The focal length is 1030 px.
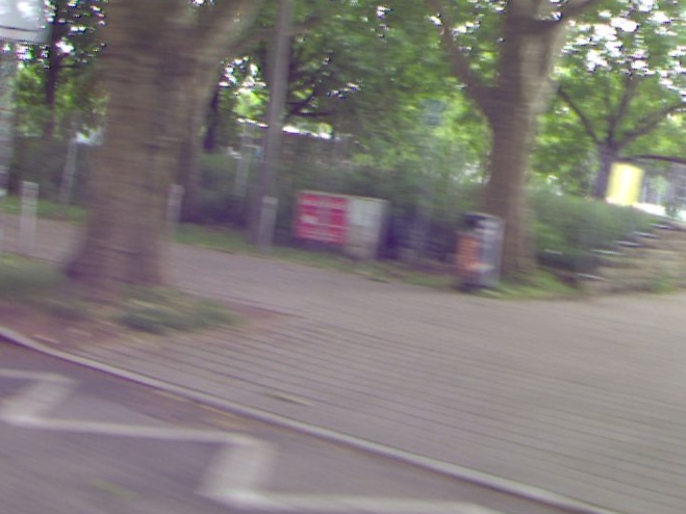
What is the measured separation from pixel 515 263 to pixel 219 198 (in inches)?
298

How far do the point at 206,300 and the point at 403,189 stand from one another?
814cm

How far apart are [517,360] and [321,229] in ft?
30.6

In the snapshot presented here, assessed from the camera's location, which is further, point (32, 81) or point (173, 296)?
point (32, 81)

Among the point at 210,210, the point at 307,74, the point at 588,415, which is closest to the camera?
the point at 588,415

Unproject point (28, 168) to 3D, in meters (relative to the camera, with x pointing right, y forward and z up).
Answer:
(-7.12, 24.79, 1.99)

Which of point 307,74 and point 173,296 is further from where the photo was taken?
point 307,74

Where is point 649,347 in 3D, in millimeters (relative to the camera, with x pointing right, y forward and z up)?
(3351, 10953, -954)

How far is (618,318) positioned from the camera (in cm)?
1321

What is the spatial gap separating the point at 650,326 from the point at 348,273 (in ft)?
15.5

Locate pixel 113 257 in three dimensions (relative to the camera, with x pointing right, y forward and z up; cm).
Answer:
(-206, 979, 0)

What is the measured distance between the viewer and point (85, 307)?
940cm

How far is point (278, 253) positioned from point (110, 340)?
866 cm

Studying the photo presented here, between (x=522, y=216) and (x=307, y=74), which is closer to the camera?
(x=522, y=216)

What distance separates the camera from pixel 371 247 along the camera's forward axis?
1547cm

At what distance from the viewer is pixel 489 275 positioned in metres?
14.2

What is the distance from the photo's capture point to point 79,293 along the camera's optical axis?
972cm

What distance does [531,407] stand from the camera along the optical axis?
302 inches

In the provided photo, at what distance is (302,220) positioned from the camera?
61.1 ft

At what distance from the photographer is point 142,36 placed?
31.6 feet

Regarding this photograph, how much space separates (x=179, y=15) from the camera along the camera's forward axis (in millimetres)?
9503

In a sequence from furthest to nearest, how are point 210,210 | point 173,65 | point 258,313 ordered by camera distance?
point 210,210
point 258,313
point 173,65

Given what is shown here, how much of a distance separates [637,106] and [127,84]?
2661 centimetres
